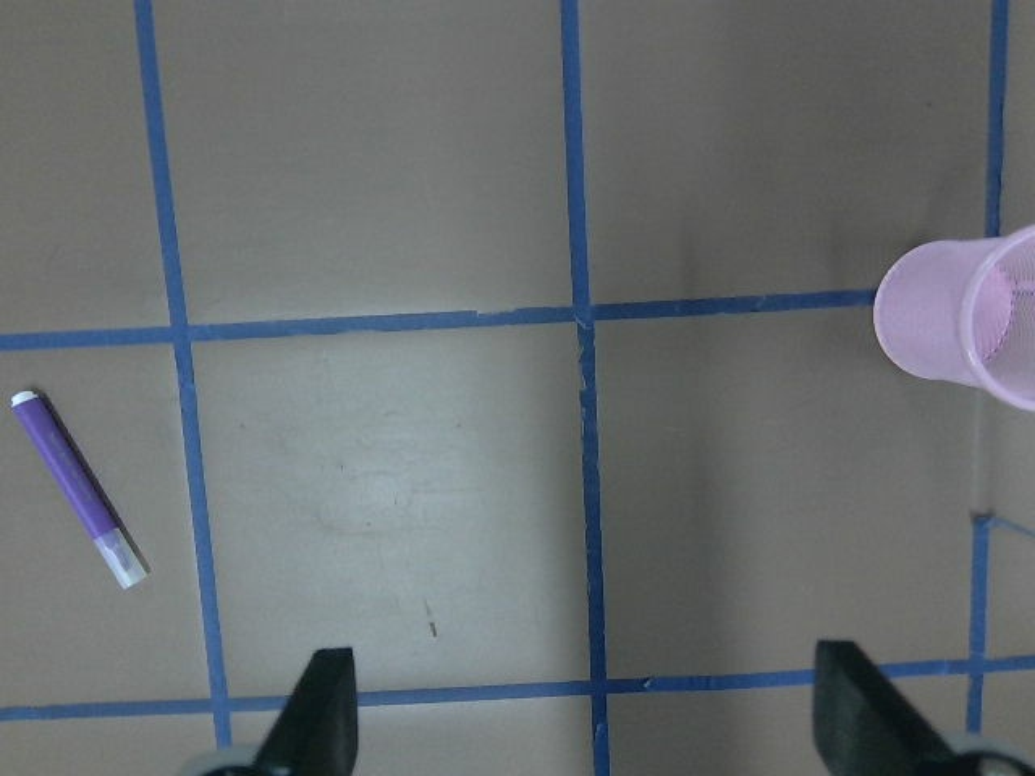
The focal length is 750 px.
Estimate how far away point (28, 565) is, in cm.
46.6
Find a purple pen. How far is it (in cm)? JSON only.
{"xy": [59, 456], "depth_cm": 44.7}
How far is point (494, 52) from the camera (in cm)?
42.5
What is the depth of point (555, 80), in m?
0.427
